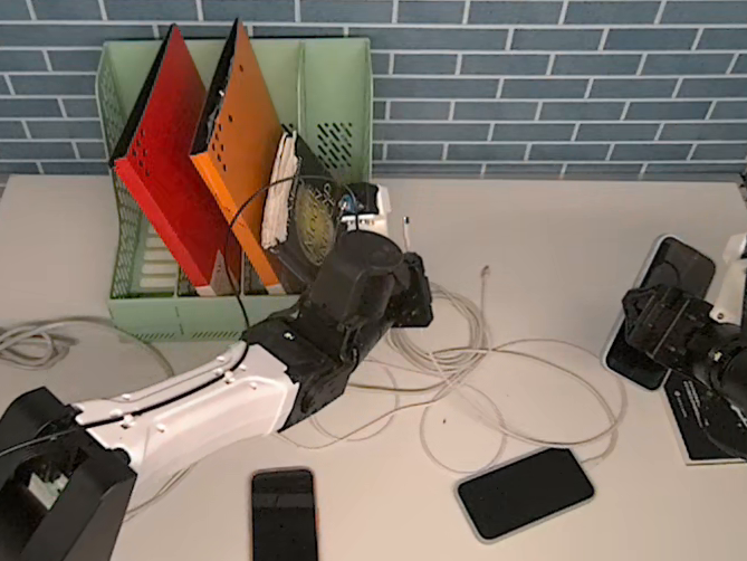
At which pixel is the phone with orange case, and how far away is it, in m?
(283, 502), 0.891 m
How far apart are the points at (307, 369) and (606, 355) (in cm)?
32.7
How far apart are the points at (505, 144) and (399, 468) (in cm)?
52.8
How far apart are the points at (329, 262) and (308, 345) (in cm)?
7.2
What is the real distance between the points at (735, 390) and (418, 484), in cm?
38.5
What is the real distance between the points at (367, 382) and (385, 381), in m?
0.022
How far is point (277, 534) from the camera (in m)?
0.886
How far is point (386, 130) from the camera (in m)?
1.203
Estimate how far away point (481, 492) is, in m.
0.925
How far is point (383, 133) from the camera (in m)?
1.208
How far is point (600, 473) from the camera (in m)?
0.943
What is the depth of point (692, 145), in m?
1.236
